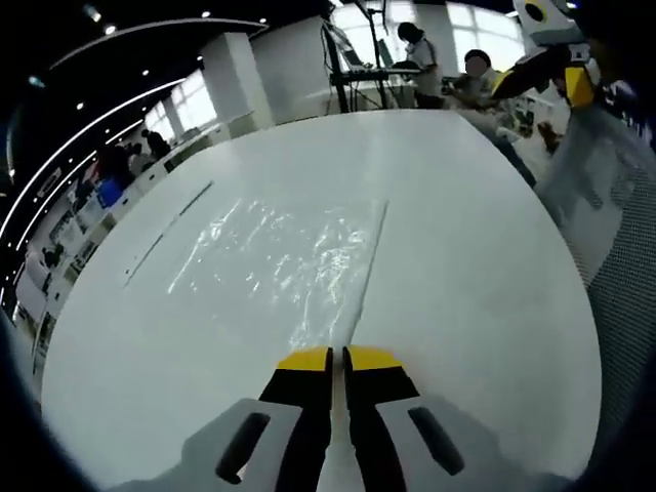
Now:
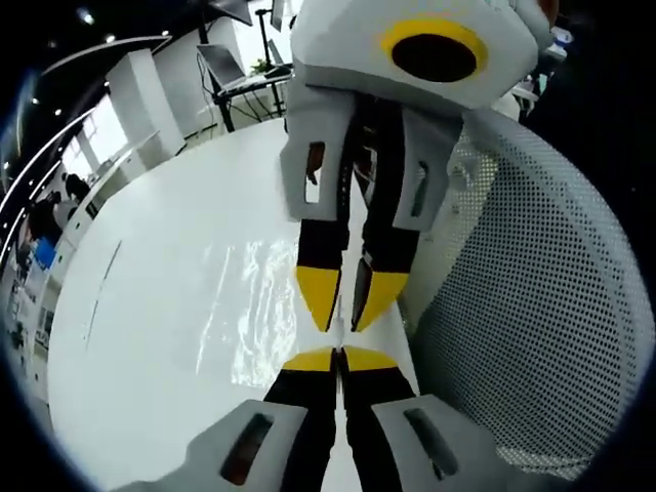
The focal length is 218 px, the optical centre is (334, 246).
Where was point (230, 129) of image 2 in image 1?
[343, 110]
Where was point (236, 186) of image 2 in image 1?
[386, 150]
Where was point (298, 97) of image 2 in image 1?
moved
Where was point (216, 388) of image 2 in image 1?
hidden
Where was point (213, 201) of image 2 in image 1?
[359, 158]
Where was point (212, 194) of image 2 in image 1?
[354, 152]
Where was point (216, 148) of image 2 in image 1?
[341, 120]
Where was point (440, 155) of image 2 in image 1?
moved
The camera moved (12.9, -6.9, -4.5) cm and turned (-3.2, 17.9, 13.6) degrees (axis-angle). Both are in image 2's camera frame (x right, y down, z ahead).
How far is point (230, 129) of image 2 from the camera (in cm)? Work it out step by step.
In image 1: (343, 110)
Lens distortion: too large to triangulate
Depth by eye ≈ 81.4 cm
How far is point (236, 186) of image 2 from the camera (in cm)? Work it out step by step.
In image 1: (386, 150)
Lens distortion: too large to triangulate
Depth by eye ≈ 37.4 cm
